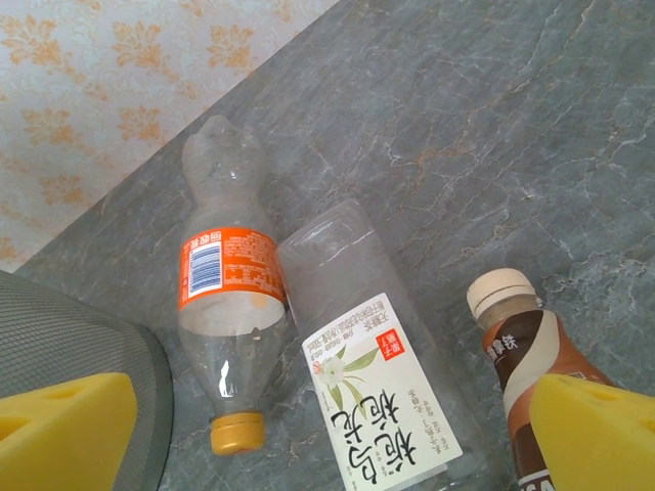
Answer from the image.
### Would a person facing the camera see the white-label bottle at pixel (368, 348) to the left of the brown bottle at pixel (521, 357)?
No.

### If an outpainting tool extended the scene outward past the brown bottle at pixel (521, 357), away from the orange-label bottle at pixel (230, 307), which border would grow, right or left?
Right.

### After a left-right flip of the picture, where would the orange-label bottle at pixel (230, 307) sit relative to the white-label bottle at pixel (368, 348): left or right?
Right.

